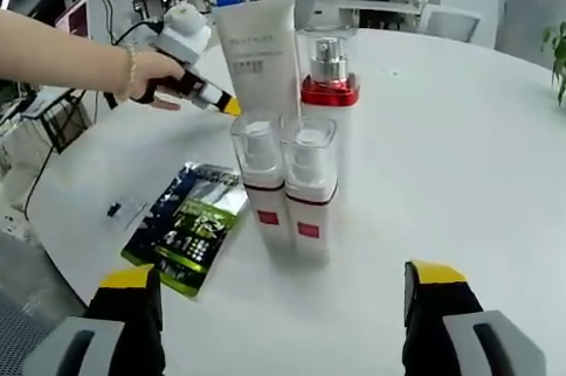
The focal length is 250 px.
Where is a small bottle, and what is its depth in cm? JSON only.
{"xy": [306, 136], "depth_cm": 12.9}
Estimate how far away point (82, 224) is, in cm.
25.5
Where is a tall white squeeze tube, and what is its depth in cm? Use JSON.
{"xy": [257, 33], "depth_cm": 15.2}
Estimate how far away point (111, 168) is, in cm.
35.1
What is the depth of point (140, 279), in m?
0.082
